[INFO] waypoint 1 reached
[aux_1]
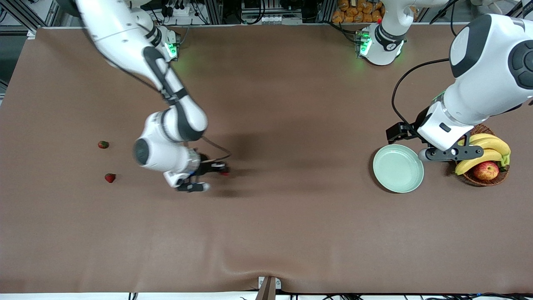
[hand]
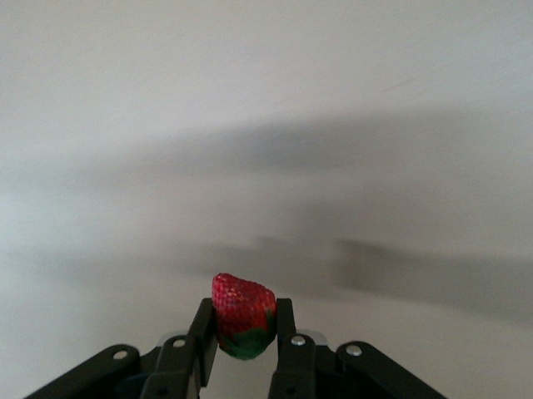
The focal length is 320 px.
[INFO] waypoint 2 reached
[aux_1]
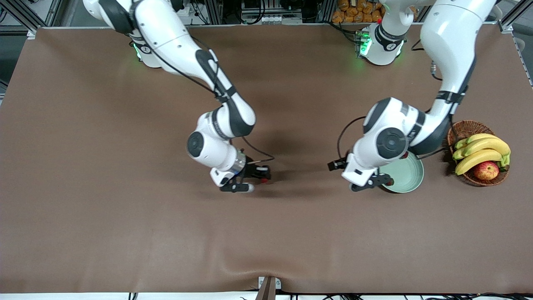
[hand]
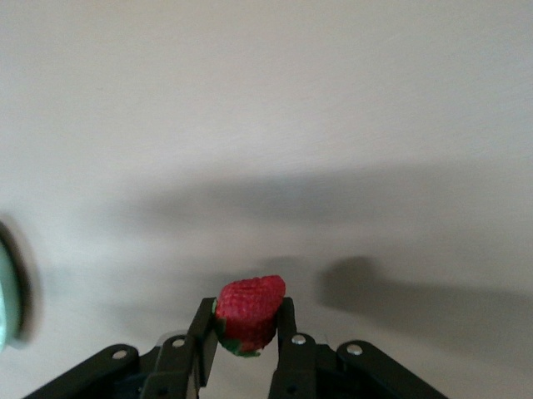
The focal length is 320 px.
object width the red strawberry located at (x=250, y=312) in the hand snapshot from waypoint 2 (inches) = 1.1
